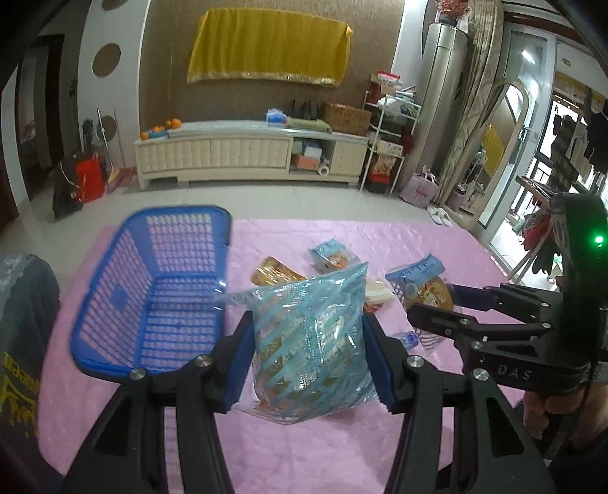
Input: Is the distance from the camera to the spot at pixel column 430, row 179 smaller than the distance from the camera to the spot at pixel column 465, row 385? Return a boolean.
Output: False
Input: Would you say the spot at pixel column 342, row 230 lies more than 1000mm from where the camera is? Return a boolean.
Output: False
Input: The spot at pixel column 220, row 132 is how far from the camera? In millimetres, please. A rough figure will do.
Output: 1239
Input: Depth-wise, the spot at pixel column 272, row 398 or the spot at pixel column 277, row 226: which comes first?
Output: spot at pixel column 272, row 398
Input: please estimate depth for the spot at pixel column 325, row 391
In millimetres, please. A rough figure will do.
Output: 102
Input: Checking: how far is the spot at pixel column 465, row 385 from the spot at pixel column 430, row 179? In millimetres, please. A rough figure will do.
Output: 1916
